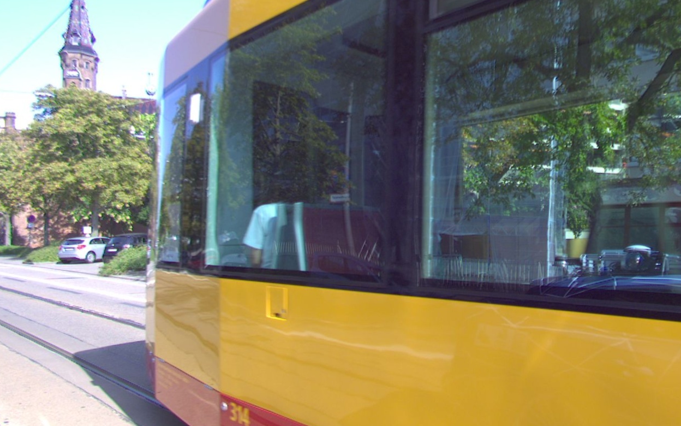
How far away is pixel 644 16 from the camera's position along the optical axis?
1.47m

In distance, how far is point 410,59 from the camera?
196 cm

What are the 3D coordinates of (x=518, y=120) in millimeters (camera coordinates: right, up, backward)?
(1471, 735, -4355)

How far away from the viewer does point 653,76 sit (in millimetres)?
3576

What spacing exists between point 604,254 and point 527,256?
294 cm

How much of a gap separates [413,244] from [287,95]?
1.00 meters

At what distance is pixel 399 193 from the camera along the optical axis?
7.18ft

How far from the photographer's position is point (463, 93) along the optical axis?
6.39 feet

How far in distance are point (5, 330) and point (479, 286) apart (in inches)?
337

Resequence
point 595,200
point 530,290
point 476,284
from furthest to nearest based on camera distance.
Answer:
point 530,290 → point 476,284 → point 595,200

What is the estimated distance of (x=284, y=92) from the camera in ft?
8.68

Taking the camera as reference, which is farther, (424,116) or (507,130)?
(507,130)

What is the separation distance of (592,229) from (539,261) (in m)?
2.99

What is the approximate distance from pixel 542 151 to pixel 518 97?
466 mm

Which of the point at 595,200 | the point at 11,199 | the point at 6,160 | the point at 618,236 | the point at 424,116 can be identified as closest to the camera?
the point at 618,236

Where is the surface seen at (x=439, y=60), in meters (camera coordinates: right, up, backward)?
(0.38, 0.56, -2.05)

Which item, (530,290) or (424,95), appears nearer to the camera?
(424,95)

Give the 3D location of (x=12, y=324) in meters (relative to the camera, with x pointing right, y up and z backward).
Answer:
(-5.58, -1.88, -10.05)

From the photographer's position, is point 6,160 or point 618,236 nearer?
point 618,236

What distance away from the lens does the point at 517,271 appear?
14.0 feet

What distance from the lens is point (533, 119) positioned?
4.33 m

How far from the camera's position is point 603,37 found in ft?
4.97

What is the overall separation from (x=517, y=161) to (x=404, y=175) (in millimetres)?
2661
